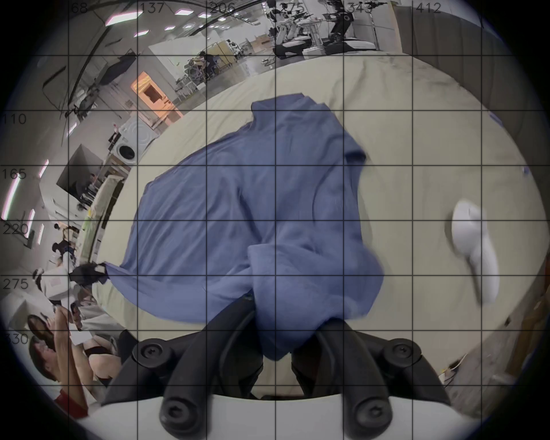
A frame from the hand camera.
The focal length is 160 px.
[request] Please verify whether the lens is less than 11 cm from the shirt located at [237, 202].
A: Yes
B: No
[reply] B
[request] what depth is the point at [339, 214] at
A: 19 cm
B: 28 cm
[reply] A
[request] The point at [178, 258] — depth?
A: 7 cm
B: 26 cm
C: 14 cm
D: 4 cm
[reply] B
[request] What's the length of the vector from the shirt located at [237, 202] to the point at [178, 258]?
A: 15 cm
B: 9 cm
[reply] A
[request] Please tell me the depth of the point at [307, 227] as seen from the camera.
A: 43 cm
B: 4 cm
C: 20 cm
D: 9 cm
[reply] C
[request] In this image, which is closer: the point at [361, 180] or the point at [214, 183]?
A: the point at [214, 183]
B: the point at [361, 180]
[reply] B
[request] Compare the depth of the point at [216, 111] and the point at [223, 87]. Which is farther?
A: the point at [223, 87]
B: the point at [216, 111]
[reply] A
